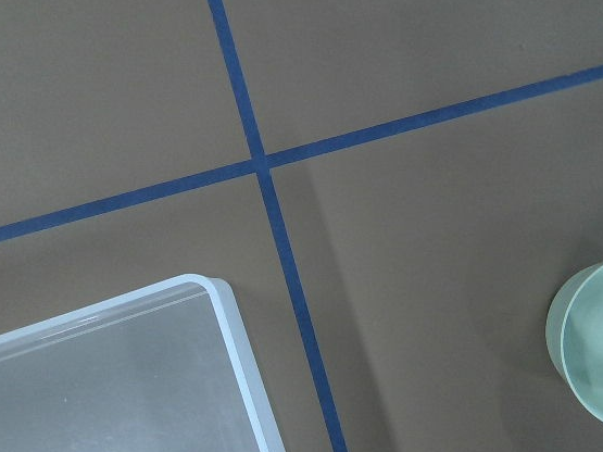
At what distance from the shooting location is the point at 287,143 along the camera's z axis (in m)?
0.36

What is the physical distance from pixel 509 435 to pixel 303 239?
8.14 inches

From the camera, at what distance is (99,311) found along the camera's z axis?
0.26 meters

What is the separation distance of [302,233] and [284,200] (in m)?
0.03

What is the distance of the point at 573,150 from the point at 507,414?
19.9 centimetres

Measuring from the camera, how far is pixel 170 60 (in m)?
0.36

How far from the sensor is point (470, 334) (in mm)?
360

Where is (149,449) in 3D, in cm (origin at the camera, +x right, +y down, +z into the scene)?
(-10.8, 15.9, 35.8)

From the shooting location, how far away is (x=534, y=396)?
0.36 metres

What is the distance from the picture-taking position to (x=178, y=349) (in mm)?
360

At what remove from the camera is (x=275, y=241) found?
362 millimetres

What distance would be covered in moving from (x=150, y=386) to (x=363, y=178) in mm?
212

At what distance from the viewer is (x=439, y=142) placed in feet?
1.19

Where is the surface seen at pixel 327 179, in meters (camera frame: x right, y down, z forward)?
(0.019, -0.033, 0.363)

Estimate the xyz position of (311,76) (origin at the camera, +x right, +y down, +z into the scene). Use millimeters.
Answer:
(7, -107, 365)

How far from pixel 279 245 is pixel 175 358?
109 mm

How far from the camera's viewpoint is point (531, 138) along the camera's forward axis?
0.36 m

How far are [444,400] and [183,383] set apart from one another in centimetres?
18.9
